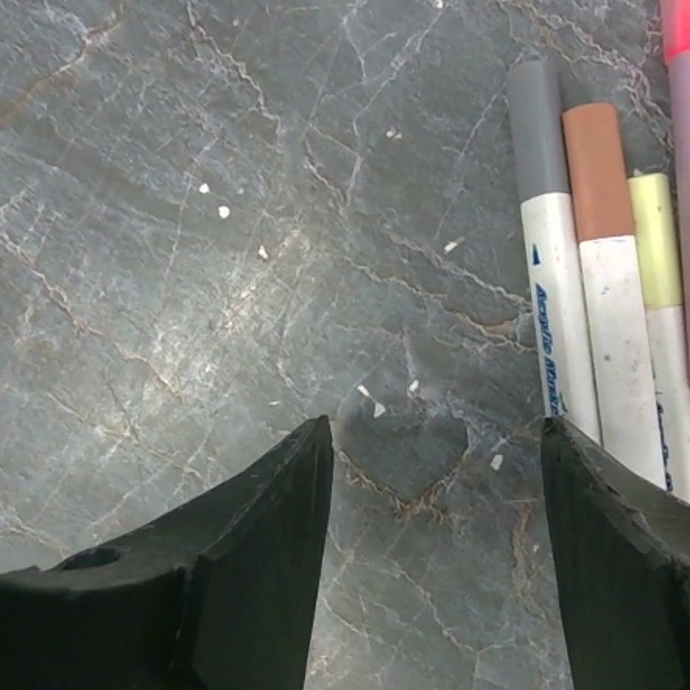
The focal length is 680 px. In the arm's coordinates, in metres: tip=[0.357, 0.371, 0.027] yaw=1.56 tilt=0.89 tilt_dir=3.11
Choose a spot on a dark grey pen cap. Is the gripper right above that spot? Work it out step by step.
Dark grey pen cap: at (531, 80)
Where the gripper would land: (436, 424)
Gap right in the picture: about 0.022 m
Gap up in the picture: about 0.079 m
Picture right, in the arm's axes = (cos(yaw), sin(yaw)) = (cos(1.56), sin(1.56)) = (0.011, 1.000)
Picture up, in the arm's axes = (-sin(yaw), cos(yaw)) = (-1.000, 0.011)
Move = gap right * picture right + gap up * picture up = 0.022 * (0.011, 1.000) + 0.079 * (-1.000, 0.011) = (-0.079, 0.023) m
New position = tip + move = (0.357, 0.371) + (-0.079, 0.023) = (0.278, 0.394) m
Distance to move = sqrt((-0.079)^2 + 0.023^2) = 0.082 m
Lined up (within 0.02 m)? 0.082 >= 0.02, so no
